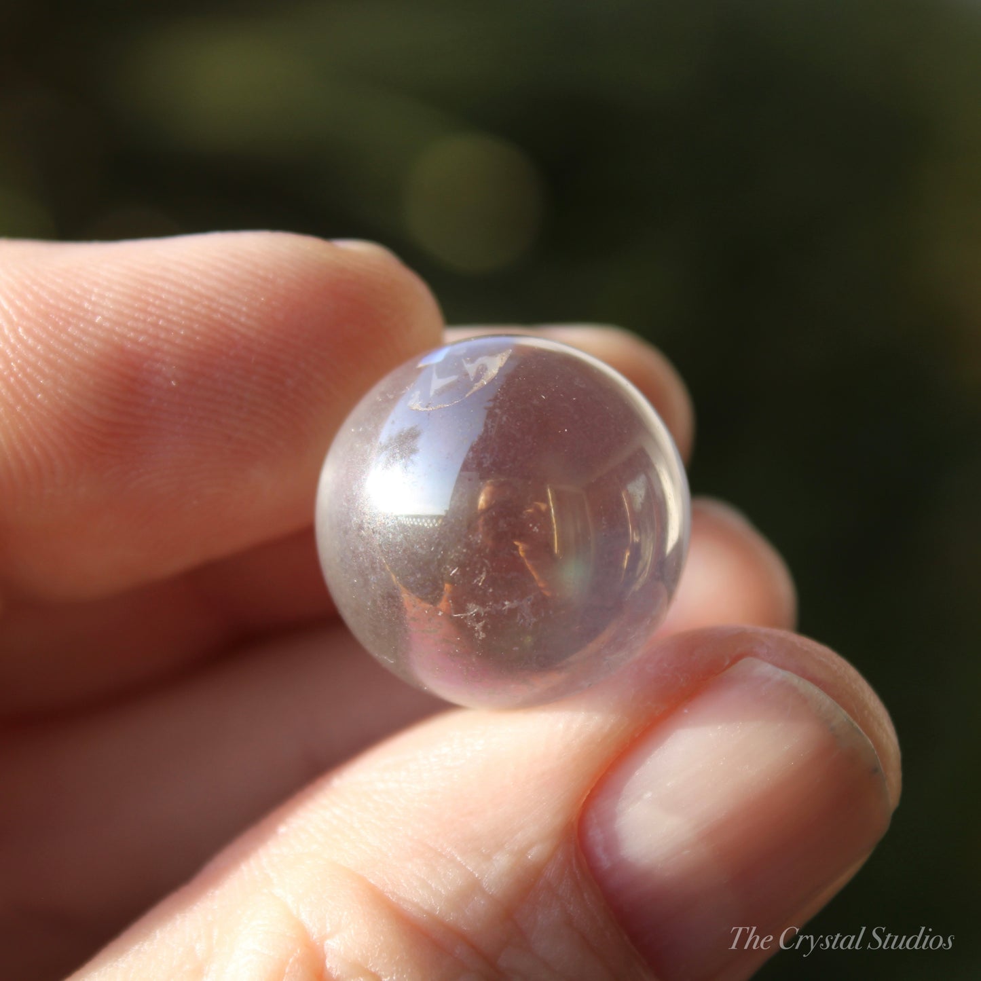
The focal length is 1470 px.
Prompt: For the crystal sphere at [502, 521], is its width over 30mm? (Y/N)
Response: N

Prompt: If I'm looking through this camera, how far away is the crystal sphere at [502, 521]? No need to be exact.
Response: 8cm

